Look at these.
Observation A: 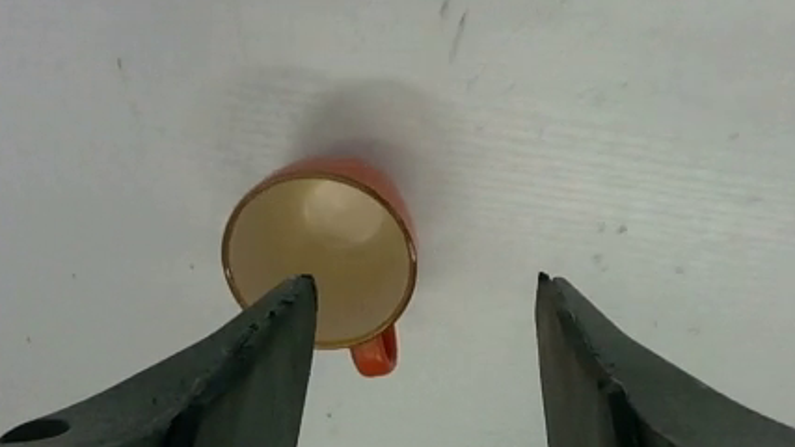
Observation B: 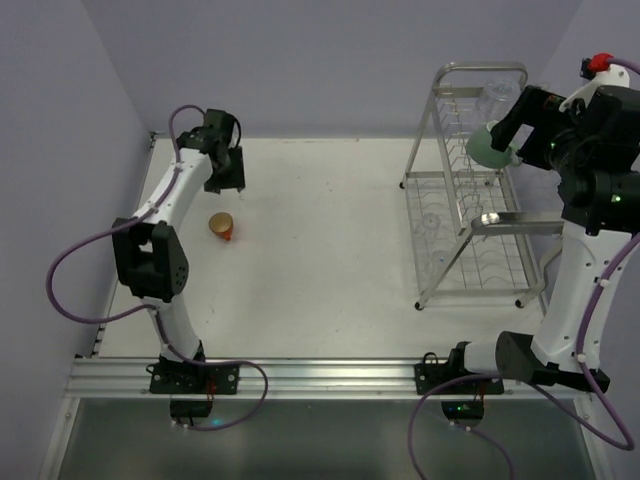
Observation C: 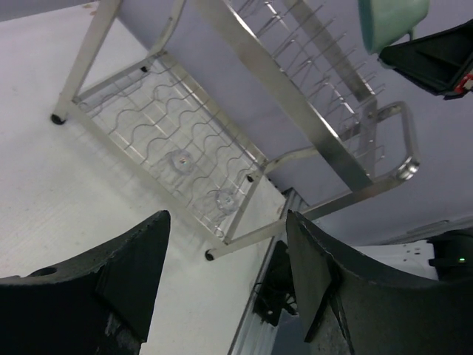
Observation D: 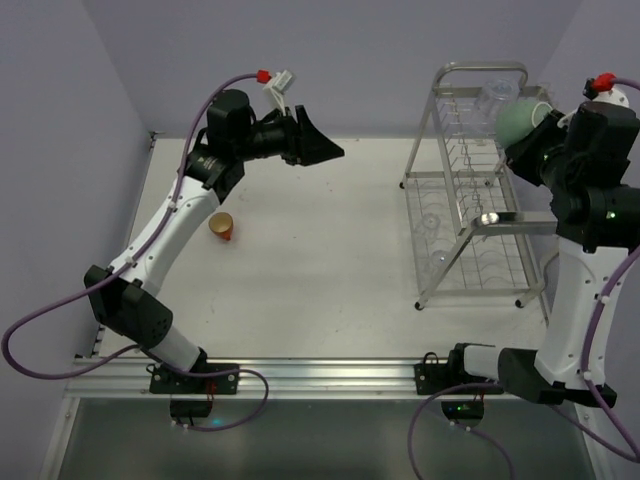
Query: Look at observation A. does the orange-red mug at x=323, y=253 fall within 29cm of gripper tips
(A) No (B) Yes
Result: B
